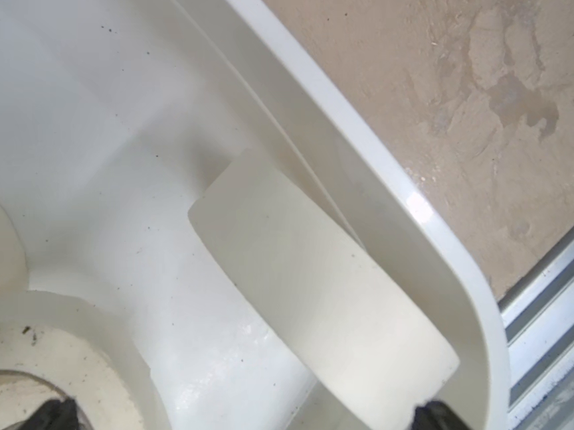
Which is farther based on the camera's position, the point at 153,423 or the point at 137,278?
the point at 137,278

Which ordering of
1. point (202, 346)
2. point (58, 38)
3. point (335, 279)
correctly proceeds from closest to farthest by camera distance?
point (335, 279), point (58, 38), point (202, 346)

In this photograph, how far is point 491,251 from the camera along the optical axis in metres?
0.28

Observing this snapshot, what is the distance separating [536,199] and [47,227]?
28.2cm

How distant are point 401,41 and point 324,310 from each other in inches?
6.83

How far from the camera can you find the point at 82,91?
0.22 m

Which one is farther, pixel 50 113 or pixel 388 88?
pixel 388 88

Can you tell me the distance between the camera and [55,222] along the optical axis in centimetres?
22.3

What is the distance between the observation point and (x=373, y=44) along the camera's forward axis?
0.25 meters

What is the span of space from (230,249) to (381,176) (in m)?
0.06

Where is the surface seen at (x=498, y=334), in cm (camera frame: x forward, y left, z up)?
(18.5, -8.1, -4.2)

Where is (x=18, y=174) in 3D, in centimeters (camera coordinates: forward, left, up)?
(21.6, 13.7, 1.9)

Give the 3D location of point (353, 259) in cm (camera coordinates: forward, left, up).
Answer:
(14.3, -2.0, -1.2)

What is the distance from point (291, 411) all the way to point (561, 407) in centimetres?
17.3

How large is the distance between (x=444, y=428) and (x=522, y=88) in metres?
0.24

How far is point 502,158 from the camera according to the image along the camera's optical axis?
27.7 centimetres

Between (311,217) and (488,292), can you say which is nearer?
(311,217)

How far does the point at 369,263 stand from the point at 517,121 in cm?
18.6

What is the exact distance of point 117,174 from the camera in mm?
226

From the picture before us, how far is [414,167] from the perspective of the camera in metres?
0.27

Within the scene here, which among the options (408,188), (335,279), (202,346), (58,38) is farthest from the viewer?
(202,346)

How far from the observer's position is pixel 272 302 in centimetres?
14.2

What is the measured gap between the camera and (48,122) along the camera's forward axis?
215 mm
